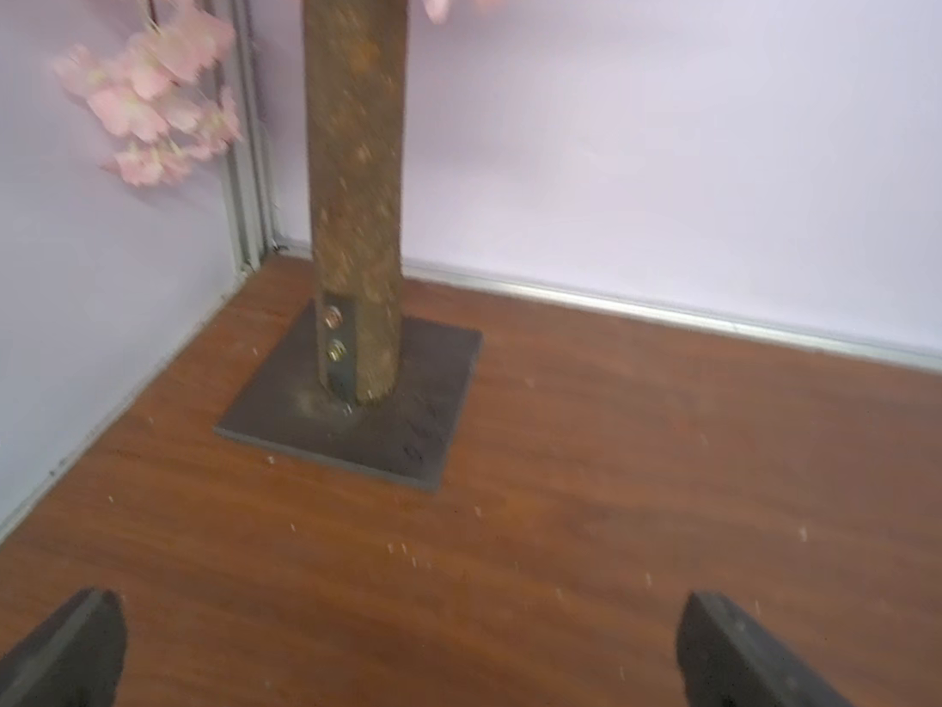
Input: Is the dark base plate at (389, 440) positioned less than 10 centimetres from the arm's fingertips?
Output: no
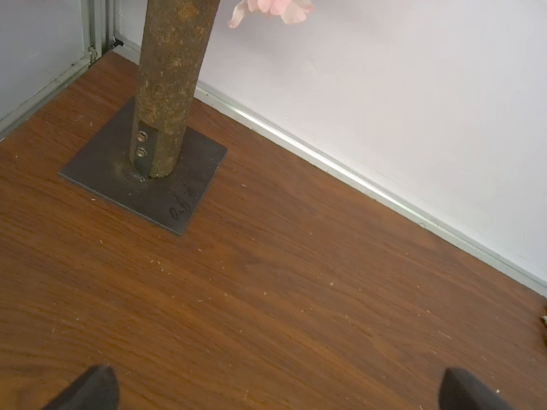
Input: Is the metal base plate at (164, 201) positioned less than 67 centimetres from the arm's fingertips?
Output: yes
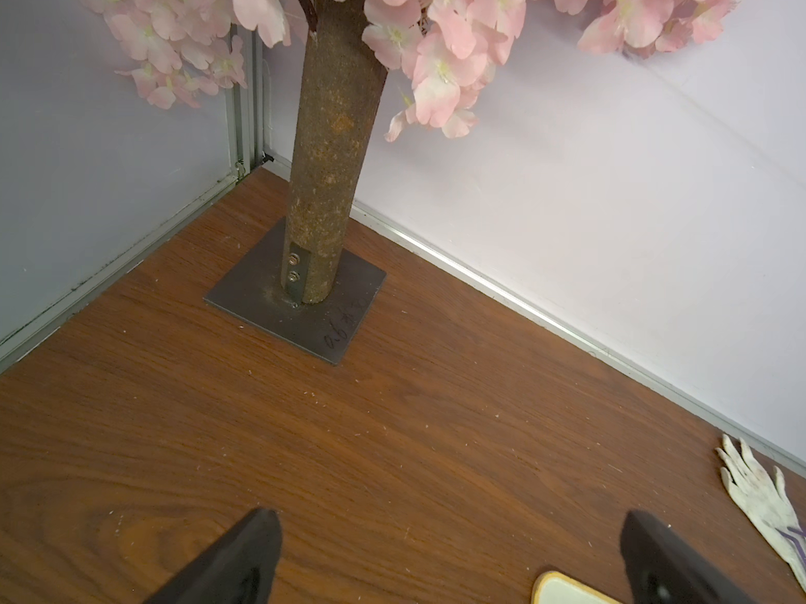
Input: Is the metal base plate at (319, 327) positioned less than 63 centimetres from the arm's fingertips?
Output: yes
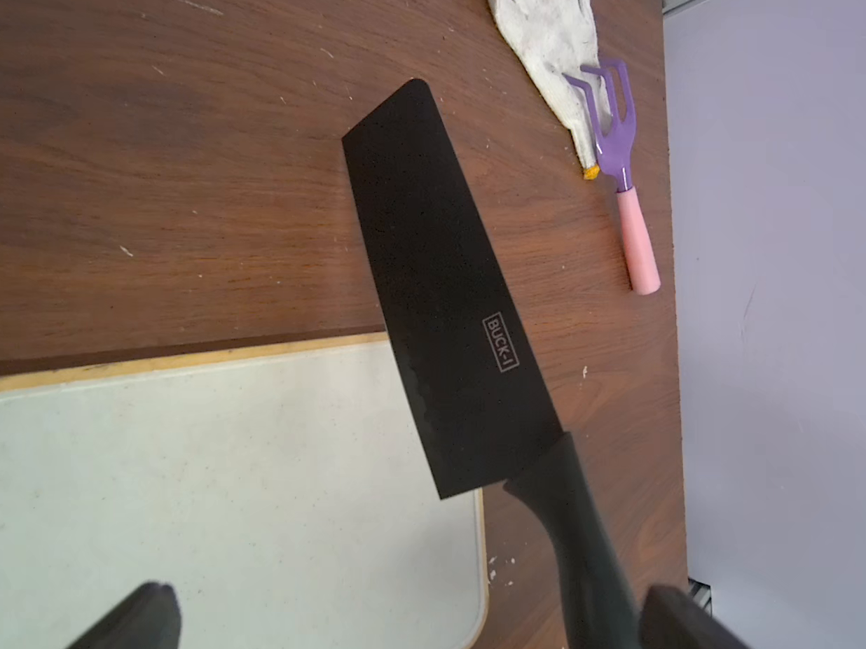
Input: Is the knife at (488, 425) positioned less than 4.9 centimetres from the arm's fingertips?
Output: no
